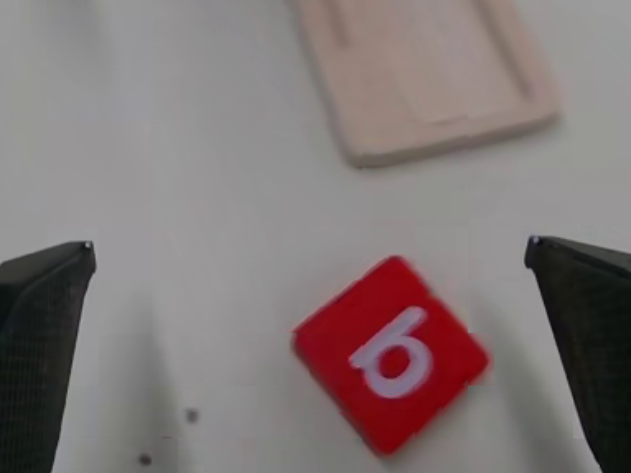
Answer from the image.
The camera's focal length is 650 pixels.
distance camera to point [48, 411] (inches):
3.1
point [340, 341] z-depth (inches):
5.3
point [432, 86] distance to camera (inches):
6.7
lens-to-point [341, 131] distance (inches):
6.4
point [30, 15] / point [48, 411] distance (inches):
4.9
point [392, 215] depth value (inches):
6.1
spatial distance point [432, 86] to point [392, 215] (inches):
1.5
